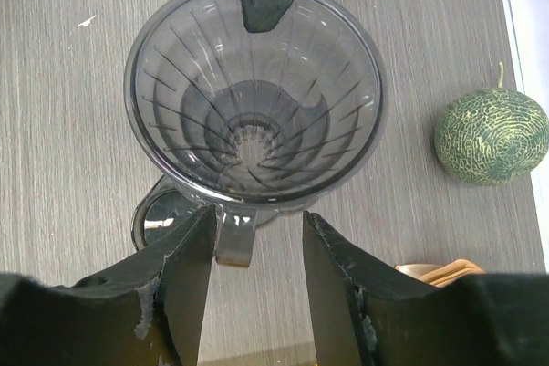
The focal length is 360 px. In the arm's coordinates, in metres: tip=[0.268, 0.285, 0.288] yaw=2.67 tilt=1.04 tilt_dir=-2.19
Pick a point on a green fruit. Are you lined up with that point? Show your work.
Green fruit: at (492, 134)
Spot straight below the gripper: (257, 218)
Gap right in the picture ≈ 0.302 m
Gap up in the picture ≈ 0.098 m
Picture right, in the arm's axes = (cos(yaw), sin(yaw)) = (cos(2.67), sin(2.67)) = (-0.891, 0.454)
Picture up, in the arm's axes = (-sin(yaw), cos(yaw)) = (-0.454, -0.891)
Move = gap right × picture right + gap up × picture up = 0.302 × (-0.891, 0.454) + 0.098 × (-0.454, -0.891) = (-0.314, 0.050) m
New position = tip + move = (0.268, 0.285) + (-0.314, 0.050) = (-0.046, 0.335) m
Length of the move = √((-0.314)² + 0.050²) = 0.318 m
Lined up (within 0.02 m)? 0.318 ≥ 0.02, so no
